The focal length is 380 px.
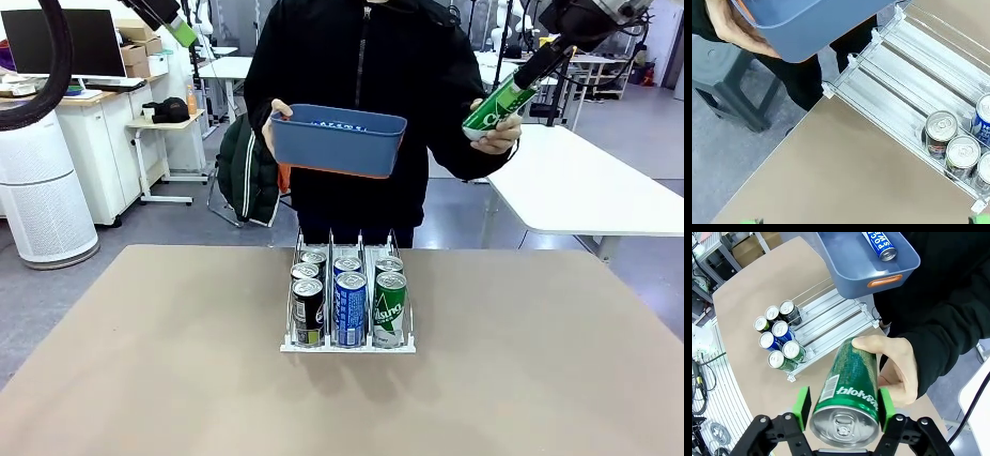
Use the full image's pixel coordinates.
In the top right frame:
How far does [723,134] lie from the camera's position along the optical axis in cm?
179.4

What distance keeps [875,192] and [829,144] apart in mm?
126

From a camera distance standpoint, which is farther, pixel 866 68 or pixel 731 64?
pixel 731 64

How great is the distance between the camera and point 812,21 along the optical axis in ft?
1.495

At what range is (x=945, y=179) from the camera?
65.2 cm

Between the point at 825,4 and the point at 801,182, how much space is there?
14.71 inches

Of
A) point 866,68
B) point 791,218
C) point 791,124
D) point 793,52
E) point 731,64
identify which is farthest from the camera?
point 791,124

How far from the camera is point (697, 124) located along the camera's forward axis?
72.62 inches

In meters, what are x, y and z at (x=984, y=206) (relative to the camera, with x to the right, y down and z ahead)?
(0.247, 0.166, 0.609)

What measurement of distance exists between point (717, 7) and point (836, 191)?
15.07 inches

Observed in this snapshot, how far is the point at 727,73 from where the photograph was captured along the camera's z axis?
4.627ft

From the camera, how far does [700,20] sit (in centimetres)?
52.1

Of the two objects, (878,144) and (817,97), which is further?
(817,97)

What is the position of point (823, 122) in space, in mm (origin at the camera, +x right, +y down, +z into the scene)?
(-34, 20, 738)

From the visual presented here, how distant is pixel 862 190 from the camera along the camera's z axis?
0.676m

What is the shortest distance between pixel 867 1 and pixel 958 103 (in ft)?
1.008

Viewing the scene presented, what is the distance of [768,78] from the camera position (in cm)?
177.6

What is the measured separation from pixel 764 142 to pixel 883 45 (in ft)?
3.631

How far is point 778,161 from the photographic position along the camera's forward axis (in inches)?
28.67

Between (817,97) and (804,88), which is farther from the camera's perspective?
(817,97)

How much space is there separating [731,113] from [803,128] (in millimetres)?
1049

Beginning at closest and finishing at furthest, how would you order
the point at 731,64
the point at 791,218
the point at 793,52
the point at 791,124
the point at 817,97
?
the point at 793,52
the point at 791,218
the point at 817,97
the point at 731,64
the point at 791,124

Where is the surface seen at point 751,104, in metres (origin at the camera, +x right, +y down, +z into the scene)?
(-0.390, -0.031, 1.607)
